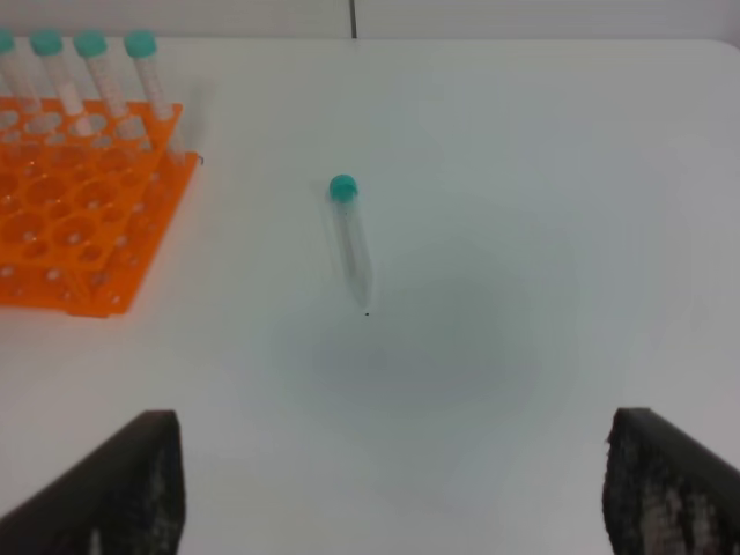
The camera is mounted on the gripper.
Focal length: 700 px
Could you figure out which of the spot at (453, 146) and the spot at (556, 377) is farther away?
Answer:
the spot at (453, 146)
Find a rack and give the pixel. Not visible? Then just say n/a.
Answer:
(69, 226)
